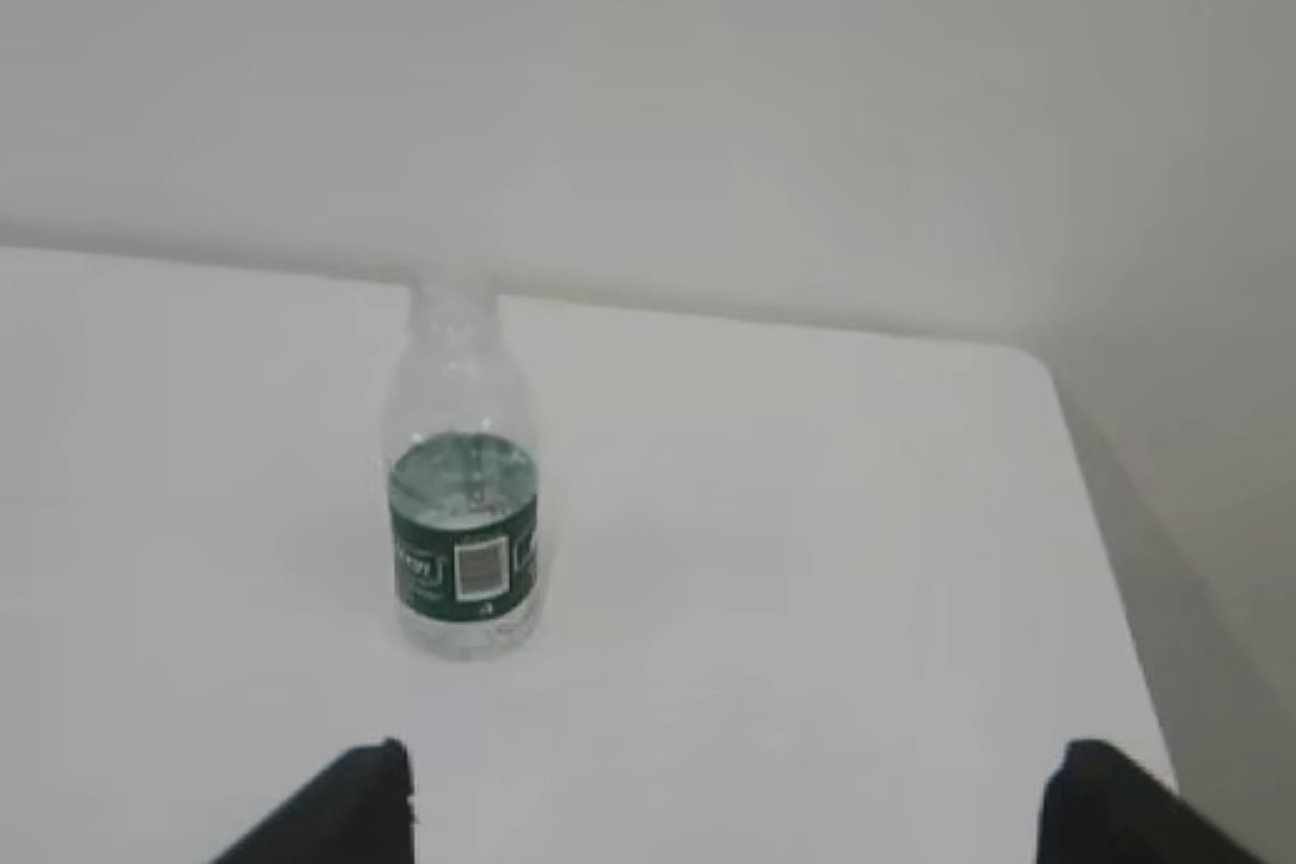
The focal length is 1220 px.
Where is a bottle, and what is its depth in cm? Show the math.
Location: (458, 418)
Opposite edges: (384, 471), (536, 460)
Size in pixels = √((536 − 384)² + (471 − 460)²) = 152 px
Real size ≈ 5.6 cm
Depth = focal length × real size ÷ size in pixels = 1220 × 5.6 ÷ 152 = 44.9 cm
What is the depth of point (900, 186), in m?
0.691
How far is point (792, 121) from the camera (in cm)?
66.6
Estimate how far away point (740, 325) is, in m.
0.727
